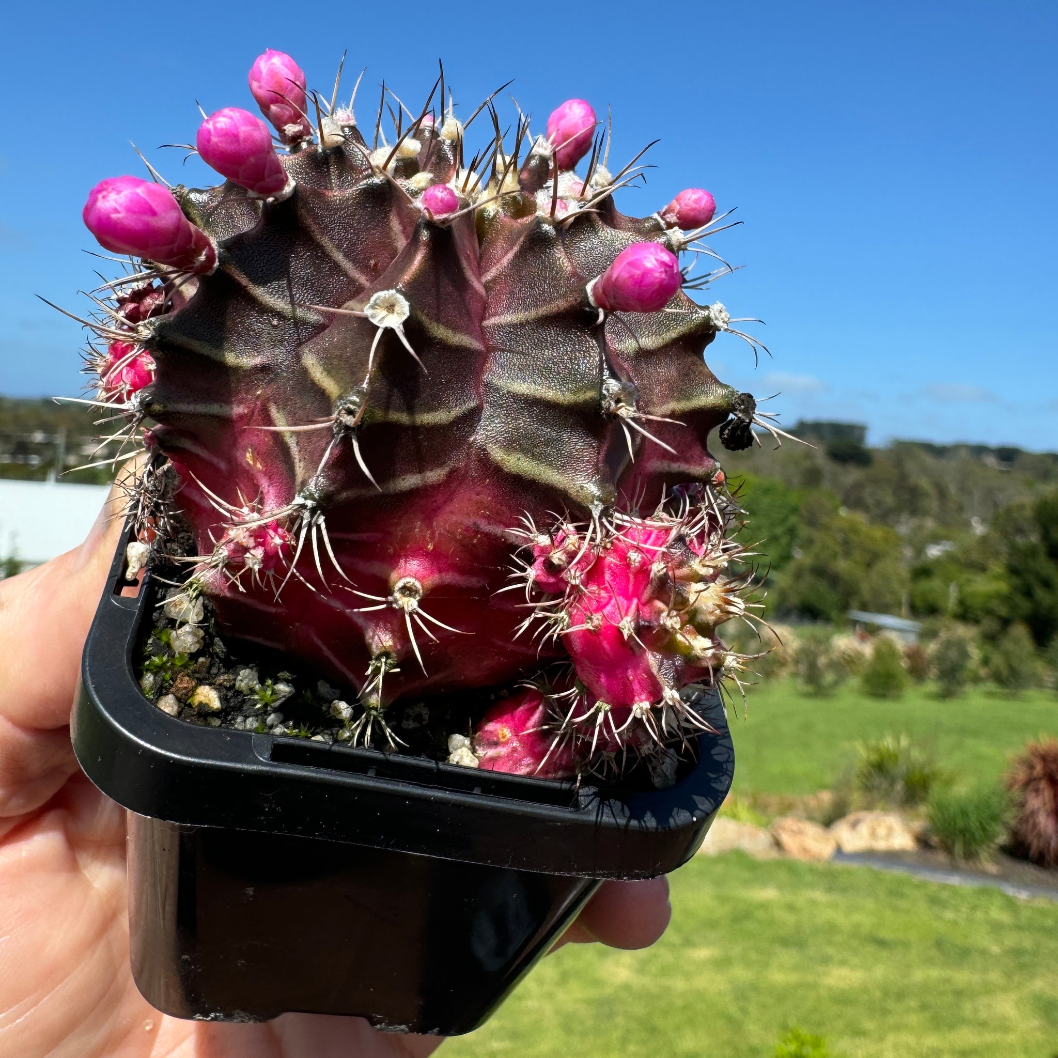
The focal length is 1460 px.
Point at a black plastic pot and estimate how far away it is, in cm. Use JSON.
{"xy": [348, 858], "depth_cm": 17.1}
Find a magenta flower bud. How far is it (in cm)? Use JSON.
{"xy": [146, 224], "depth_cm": 14.4}
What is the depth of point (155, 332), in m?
0.15
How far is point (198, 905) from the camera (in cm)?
17.5
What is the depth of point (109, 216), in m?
0.14
